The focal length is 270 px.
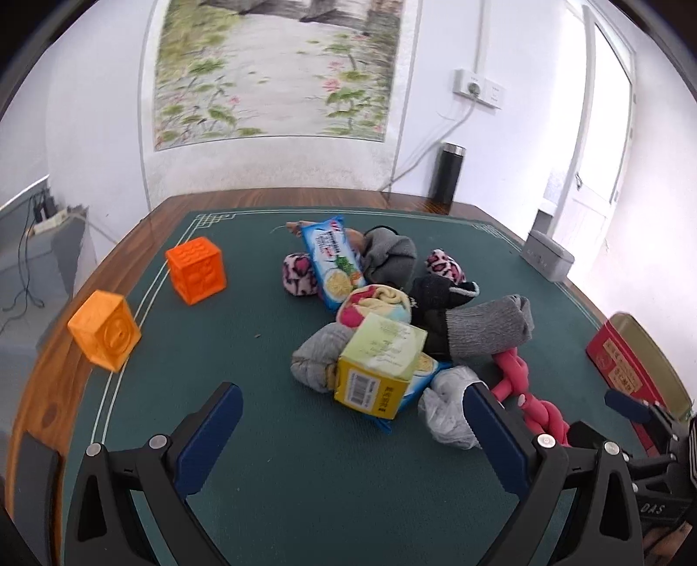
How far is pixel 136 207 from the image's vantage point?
0.568 m

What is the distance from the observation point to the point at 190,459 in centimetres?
6.0

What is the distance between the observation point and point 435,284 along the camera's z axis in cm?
27.2

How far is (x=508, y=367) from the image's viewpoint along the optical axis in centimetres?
21.5

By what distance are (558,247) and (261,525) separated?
0.616 meters

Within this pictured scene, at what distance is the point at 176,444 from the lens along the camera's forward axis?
2.38 inches

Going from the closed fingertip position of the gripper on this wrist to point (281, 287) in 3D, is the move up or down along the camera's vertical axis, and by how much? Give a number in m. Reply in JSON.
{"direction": "up", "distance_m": 0.057}

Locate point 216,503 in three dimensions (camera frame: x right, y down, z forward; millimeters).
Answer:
(-91, 132, 126)

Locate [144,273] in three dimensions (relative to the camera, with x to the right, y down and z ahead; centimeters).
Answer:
(-29.9, -4.7, 29.9)

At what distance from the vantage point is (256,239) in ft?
1.329

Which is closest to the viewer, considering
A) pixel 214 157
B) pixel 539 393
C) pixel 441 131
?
pixel 539 393

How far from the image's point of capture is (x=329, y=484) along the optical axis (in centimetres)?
15.3

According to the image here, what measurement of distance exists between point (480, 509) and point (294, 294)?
284 millimetres

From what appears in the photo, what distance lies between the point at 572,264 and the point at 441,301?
43.3 centimetres

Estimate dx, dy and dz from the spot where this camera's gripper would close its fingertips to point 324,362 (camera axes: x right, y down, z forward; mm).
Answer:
(-20, 7, 63)

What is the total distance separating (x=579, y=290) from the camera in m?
0.452

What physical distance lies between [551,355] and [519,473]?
305 mm

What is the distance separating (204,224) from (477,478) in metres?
0.550

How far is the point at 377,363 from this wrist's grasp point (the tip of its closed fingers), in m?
0.028

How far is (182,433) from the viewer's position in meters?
0.066

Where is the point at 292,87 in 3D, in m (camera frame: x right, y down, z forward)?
(-0.152, -0.559, 0.502)

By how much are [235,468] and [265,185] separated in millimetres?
698

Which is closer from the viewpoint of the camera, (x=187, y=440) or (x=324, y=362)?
(x=187, y=440)

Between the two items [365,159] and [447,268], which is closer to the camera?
[447,268]

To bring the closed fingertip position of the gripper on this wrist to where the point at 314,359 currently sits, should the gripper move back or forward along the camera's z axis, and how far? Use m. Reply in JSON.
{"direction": "forward", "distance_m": 0.060}

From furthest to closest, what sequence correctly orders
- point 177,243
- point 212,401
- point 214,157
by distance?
point 214,157, point 177,243, point 212,401

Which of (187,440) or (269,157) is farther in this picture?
(269,157)
